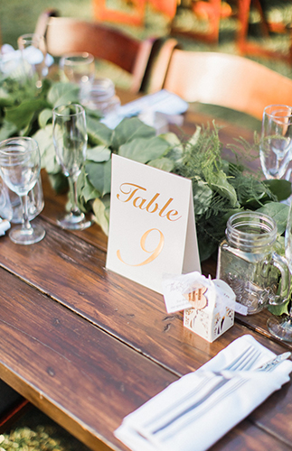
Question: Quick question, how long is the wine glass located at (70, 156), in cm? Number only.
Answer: 17.9

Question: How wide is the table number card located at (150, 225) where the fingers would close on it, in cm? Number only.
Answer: 11.1

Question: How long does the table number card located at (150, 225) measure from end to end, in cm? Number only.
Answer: 16.7

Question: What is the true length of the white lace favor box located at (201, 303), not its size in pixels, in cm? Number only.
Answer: 9.7

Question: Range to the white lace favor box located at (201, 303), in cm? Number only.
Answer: 85.3

